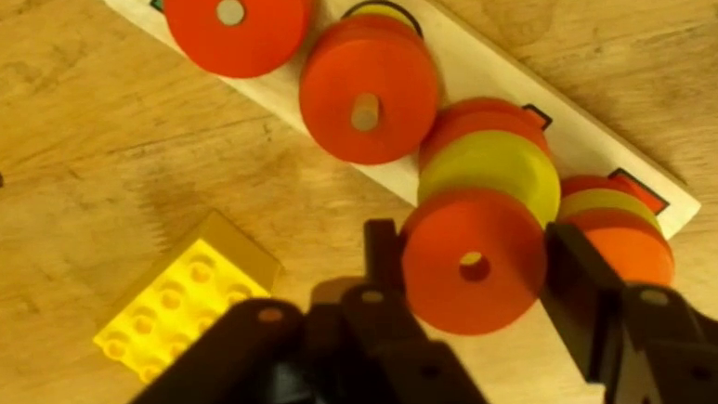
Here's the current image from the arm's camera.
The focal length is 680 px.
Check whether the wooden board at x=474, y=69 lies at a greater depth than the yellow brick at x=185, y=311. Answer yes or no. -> No.
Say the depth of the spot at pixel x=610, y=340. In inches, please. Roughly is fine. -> The camera is 5 in from the spot at pixel x=610, y=340.
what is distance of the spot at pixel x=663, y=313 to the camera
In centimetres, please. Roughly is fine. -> About 12 cm.
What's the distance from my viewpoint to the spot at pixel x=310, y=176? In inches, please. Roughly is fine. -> Its depth is about 9 in.
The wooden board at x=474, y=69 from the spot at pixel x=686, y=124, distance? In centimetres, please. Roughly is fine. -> It's about 7 cm.
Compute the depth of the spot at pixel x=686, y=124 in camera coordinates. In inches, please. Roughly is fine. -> 8 in or so.
